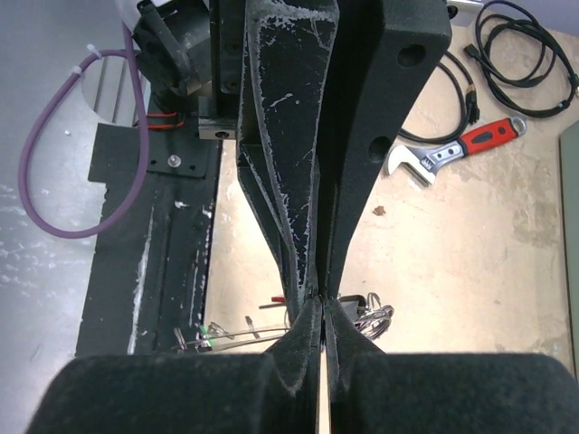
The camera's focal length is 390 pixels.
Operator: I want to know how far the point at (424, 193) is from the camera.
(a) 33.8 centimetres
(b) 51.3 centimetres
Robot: (b)
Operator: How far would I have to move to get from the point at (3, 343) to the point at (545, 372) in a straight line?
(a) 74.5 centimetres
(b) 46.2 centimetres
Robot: (b)
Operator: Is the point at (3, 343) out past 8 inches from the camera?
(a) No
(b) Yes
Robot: (b)
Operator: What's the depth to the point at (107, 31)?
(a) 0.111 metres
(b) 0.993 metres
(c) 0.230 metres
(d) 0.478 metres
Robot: (d)
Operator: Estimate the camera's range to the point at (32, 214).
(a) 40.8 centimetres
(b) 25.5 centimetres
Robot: (a)
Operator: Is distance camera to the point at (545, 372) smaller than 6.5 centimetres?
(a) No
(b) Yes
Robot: (b)
